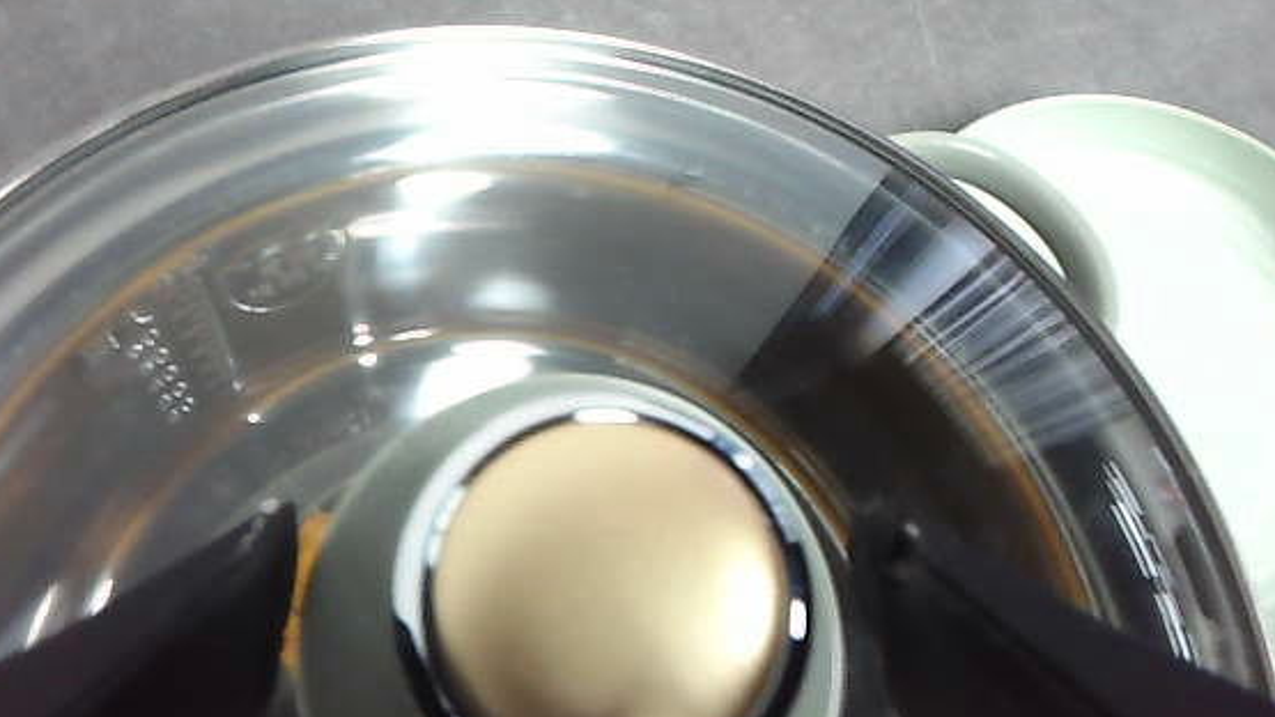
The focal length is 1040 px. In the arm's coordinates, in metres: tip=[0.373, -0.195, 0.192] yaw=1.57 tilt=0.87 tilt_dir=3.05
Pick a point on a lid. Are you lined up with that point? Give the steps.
Lid: at (327, 247)
Going straight down, the gripper lands at: (577, 534)
Offset right in the picture ≈ -0.046 m
Offset up in the picture ≈ 0.076 m
Picture right, in the arm's axes = (cos(yaw), sin(yaw)) = (cos(1.57), sin(1.57)) = (0.001, 1.000)
Picture up, in the arm's axes = (-sin(yaw), cos(yaw)) = (-1.000, 0.001)
Move = offset right · picture right + offset up · picture up = -0.046 · (0.001, 1.000) + 0.076 · (-1.000, 0.001) = (-0.076, -0.046) m
Goal = tip + move = (0.373, -0.195) + (-0.076, -0.046) = (0.297, -0.241) m
Length of the move = √((-0.076)² + (-0.046)²) = 0.089 m
Lined up (within 0.02 m)? 0.089 ≥ 0.02, so no
